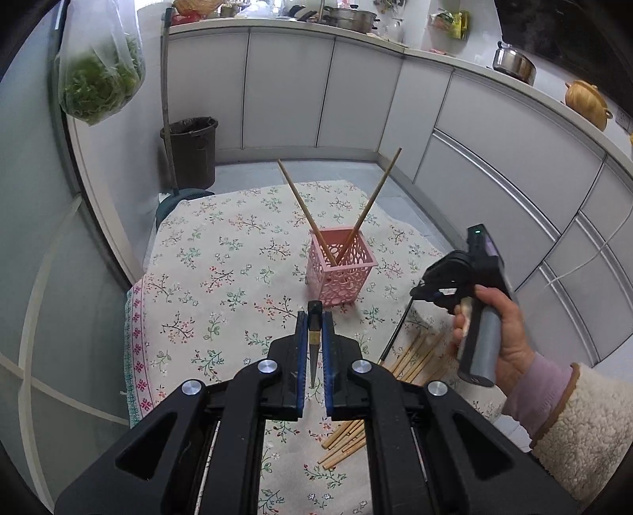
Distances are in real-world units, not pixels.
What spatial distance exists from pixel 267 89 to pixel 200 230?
89.9 cm

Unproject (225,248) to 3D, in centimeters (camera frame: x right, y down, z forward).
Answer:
(-16.6, -1.9, 42.4)

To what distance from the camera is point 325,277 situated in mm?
313

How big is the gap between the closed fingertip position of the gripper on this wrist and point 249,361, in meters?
0.216

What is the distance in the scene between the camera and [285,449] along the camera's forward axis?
22.6cm

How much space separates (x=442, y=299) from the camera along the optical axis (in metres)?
0.328

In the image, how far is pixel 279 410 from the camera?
63 mm

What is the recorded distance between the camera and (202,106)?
893 mm

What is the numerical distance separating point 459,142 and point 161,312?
3.704ft

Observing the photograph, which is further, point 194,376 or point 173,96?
point 173,96

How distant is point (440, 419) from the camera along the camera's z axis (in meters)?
0.050

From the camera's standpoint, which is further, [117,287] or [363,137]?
[363,137]

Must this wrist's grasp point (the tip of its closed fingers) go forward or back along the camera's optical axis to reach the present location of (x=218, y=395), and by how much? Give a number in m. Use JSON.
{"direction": "back", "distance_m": 0.064}

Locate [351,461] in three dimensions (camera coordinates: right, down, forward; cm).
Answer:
(4.4, 24.9, 22.2)

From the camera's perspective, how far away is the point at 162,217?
2.430ft

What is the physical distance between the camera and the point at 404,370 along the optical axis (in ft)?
1.045

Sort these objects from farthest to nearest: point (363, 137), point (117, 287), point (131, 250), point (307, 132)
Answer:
point (363, 137)
point (307, 132)
point (131, 250)
point (117, 287)

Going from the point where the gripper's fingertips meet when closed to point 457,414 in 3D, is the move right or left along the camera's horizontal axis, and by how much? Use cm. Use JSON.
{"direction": "right", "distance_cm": 4.1}

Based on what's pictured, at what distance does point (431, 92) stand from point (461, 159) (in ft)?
1.226

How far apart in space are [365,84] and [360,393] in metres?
1.384

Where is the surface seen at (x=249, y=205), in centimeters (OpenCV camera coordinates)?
(-14.6, -11.6, 50.6)

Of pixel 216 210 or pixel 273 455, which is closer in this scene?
pixel 273 455

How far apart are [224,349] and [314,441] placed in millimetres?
172

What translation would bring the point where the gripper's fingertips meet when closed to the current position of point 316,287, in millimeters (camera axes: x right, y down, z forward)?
(0, 5, 222)

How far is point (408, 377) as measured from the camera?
1.019ft

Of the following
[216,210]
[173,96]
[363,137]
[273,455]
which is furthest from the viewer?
[363,137]

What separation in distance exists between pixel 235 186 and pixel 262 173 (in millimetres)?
172
